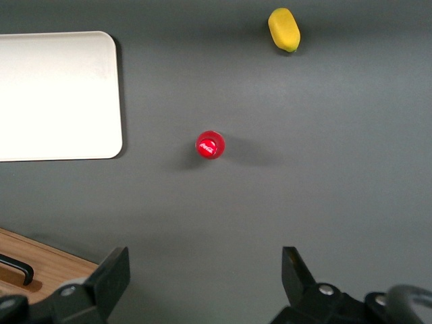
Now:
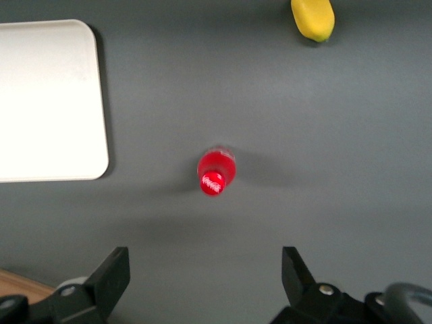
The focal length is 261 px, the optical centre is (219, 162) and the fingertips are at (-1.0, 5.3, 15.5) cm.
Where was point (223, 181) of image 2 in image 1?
[216, 147]
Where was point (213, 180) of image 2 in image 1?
[208, 146]
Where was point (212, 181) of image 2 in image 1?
[208, 146]
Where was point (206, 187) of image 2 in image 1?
[202, 150]
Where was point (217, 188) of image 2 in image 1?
[210, 150]
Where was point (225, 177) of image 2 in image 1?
[217, 145]
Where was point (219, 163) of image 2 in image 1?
[212, 137]
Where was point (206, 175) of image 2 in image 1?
[203, 142]
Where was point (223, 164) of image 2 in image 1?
[215, 137]
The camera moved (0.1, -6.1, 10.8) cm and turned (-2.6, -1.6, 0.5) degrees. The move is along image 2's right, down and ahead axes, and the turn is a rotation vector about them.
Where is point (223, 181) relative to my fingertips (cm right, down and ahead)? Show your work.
Same point in image 1: (216, 147)
Lens distortion: small
With the camera's turn undone = (216, 147) rotated by (2.6, 1.6, -0.5) degrees = (223, 135)
Disparity in y = 135 − 181 = -46 px
Pixels from centre = 135 − 162 = -27 px
Depth = (focal length × move down − pixels from centre × move ahead) / disparity = (261 × (-6.1) − (-27) × 10.8) / (-46) = (-1592.1 − (-291.6)) / (-46) = -1300.5 / (-46) = 28.3 cm
Right of the camera = (x − centre x) × depth / focal length = (223 − 219) × 28.3 / 261 = 0.4 cm
Down from the camera = (y − centre y) × depth / focal length = (181 − 162) × 28.3 / 261 = 2.1 cm
From the fingertips = (right, down, depth) − fingertips = (0.4, 2.1, 28.3) − (-1.0, 5.3, 15.5) = (1.4, -3.2, 12.8) cm
Is that point where the fingertips would close? no
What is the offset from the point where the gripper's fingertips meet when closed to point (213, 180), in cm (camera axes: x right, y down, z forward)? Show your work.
Same point in image 1: (208, 146)
Lens distortion: small
With the camera's turn undone = (208, 146) rotated by (2.6, 1.6, -0.5) degrees = (215, 134)
Disparity in y = 134 − 180 = -46 px
Pixels from centre = 134 − 162 = -28 px
Depth = (focal length × move down − pixels from centre × move ahead) / disparity = (261 × (-6.1) − (-28) × 10.8) / (-46) = (-1592.1 − (-302.4)) / (-46) = -1289.7 / (-46) = 28.0 cm
Right of the camera = (x − centre x) × depth / focal length = (213 − 219) × 28.0 / 261 = -0.6 cm
Down from the camera = (y − centre y) × depth / focal length = (180 − 162) × 28.0 / 261 = 1.9 cm
From the fingertips = (right, down, depth) − fingertips = (-0.6, 1.9, 28.0) − (-1.0, 5.3, 15.5) = (0.4, -3.4, 12.5) cm
Is that point where the fingertips would close? no
